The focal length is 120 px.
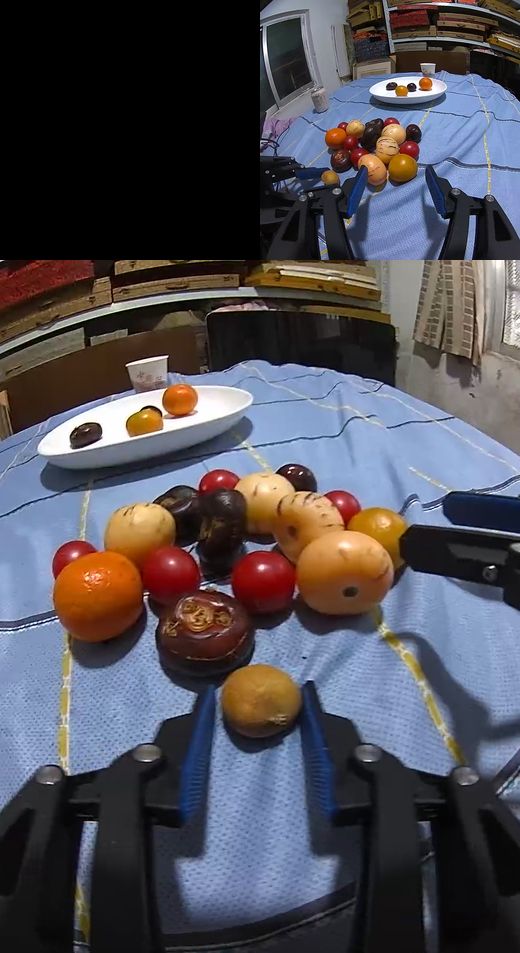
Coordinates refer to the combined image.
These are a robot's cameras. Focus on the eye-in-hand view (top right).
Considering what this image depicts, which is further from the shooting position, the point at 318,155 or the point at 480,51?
the point at 480,51

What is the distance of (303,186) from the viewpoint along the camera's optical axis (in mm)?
161

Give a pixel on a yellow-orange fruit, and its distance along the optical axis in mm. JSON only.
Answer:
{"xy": [402, 167], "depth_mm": 141}

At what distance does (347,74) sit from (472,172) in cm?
183.8

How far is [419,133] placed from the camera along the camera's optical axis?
206 millimetres

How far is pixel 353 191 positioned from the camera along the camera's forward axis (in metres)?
0.076

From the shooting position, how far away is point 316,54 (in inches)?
42.56

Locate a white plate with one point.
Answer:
(438, 91)

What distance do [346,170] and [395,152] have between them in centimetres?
8.7

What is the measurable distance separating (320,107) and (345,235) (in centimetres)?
45.6

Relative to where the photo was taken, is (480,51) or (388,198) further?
(480,51)

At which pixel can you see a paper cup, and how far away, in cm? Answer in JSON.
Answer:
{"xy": [428, 70], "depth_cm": 49.1}

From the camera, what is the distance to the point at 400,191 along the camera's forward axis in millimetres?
137

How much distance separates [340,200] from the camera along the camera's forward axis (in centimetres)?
6.7

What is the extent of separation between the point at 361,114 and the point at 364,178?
0.254m

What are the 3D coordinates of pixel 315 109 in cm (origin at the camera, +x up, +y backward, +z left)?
(8.5, -42.0, 29.4)

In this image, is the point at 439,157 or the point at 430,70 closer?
the point at 439,157

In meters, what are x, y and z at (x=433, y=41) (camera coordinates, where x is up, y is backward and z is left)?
(1.037, -1.088, -0.482)

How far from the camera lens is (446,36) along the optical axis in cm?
94.0

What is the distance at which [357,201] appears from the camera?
77 mm
